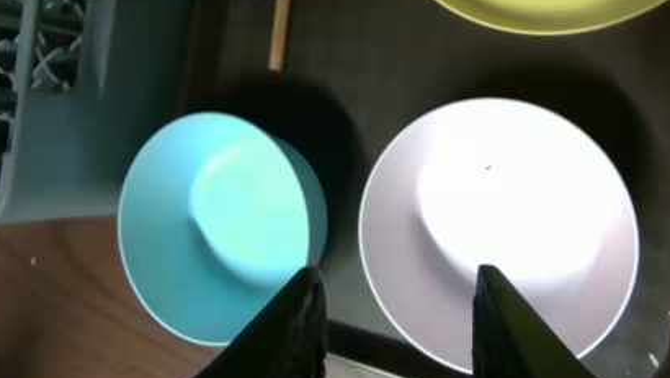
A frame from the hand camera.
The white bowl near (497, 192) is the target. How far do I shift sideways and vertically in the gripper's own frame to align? 5.3 cm to the right; 7.6 cm down.
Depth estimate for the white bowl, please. Around 27.1 cm.
